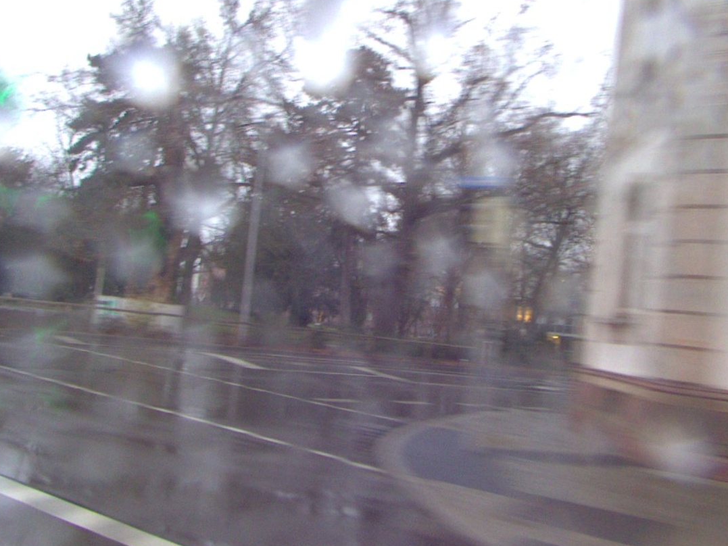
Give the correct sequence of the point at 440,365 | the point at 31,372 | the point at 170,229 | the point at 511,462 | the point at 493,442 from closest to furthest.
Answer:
the point at 511,462 < the point at 493,442 < the point at 31,372 < the point at 440,365 < the point at 170,229

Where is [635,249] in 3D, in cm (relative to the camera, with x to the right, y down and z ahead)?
(436, -36, 1071)

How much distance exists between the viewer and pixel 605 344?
1091cm

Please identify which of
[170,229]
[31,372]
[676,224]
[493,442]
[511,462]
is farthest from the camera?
[170,229]

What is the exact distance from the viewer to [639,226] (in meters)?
10.6

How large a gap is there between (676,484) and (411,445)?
3268 millimetres

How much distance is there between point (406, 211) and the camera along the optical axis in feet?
105

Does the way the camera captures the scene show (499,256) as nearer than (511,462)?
No

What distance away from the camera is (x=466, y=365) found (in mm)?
29879

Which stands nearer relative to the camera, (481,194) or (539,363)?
(481,194)

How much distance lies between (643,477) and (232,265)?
1466 inches

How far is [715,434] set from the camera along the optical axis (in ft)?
25.7

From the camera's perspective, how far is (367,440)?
8852mm

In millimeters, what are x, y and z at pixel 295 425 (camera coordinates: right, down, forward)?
(-961, 2050, 9176)

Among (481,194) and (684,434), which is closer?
(684,434)

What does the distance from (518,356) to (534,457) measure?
81.9 ft

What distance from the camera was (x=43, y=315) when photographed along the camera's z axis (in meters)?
24.2

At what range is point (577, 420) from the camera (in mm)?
11402

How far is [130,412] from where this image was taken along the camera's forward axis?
28.1 feet

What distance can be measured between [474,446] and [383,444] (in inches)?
47.9

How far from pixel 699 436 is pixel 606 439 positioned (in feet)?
7.07

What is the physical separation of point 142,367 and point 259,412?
14234mm

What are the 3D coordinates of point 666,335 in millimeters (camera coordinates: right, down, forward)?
(3791, 761, 8275)
